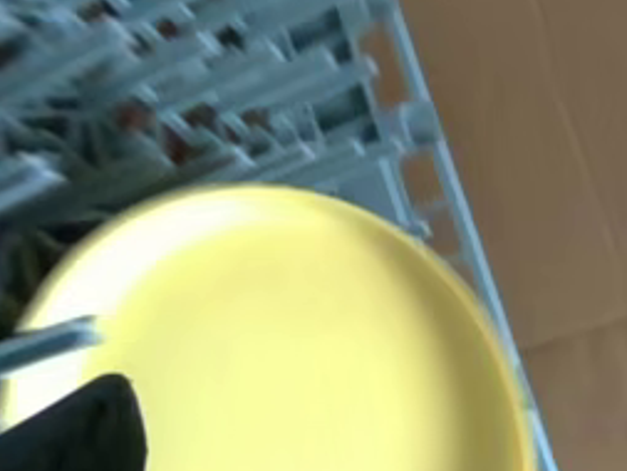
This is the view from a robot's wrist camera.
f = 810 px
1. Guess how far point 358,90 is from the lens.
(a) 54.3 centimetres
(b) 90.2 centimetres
(a) 54.3 centimetres
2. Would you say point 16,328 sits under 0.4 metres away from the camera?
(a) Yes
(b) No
(a) Yes
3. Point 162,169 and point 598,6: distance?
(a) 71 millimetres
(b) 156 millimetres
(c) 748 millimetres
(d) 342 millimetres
(d) 342 millimetres
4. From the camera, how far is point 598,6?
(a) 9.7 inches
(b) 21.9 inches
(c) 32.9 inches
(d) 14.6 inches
(b) 21.9 inches
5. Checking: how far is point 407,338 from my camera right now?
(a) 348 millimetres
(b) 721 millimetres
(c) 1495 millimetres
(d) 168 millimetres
(a) 348 millimetres
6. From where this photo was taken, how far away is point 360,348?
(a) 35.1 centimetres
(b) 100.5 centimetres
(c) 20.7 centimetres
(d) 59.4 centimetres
(a) 35.1 centimetres
